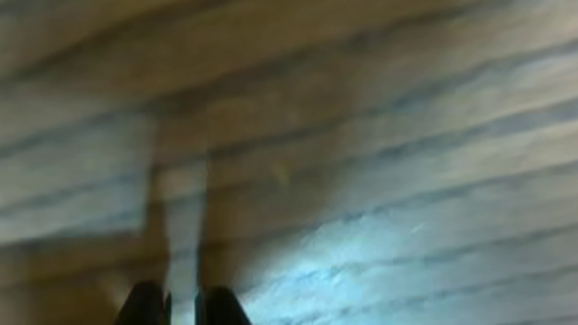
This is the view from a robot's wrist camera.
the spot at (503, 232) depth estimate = 0.096 m
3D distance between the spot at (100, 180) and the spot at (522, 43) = 0.059 m
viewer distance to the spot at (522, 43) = 0.080 m
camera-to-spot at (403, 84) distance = 0.083 m
